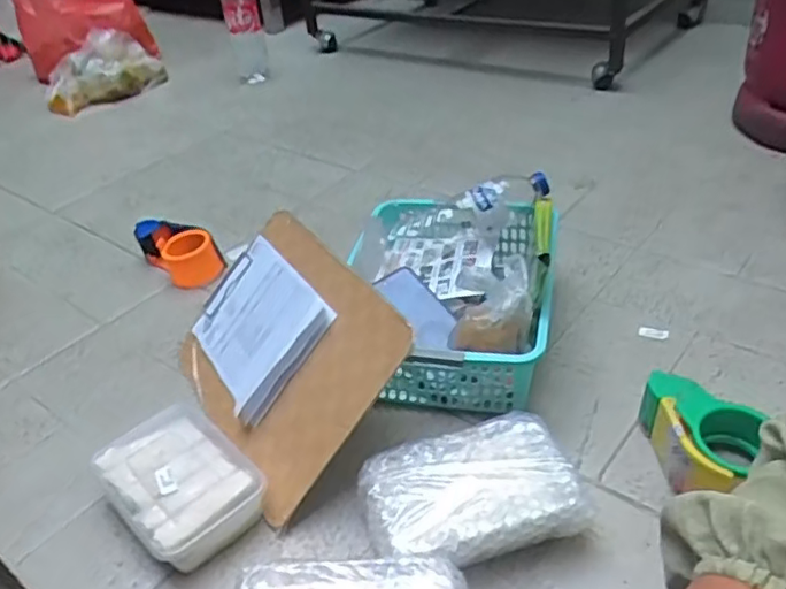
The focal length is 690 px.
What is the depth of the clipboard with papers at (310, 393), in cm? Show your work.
Opposite edges: (405, 320), (265, 519)
Real size: about 26.9 cm
Apparent size = sqrt((405 - 265)^2 + (519 - 320)^2) = 243 px
Depth = focal length * real size / apparent size = 690 * 26.9 / 243 = 76.4 cm
